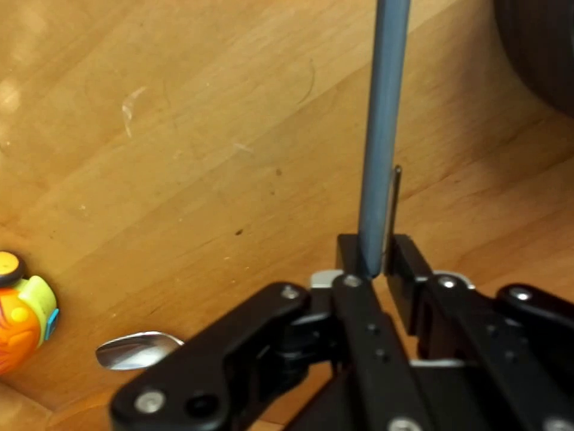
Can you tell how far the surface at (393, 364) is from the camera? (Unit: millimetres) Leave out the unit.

86

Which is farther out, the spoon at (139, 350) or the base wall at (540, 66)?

spoon

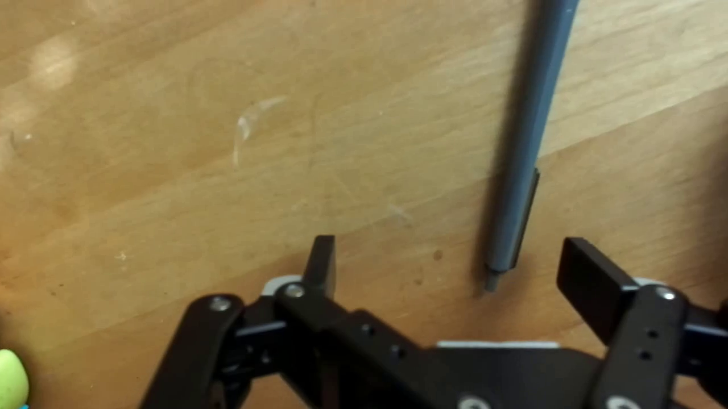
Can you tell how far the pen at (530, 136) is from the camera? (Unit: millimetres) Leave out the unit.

152

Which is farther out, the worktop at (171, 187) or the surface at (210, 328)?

worktop at (171, 187)

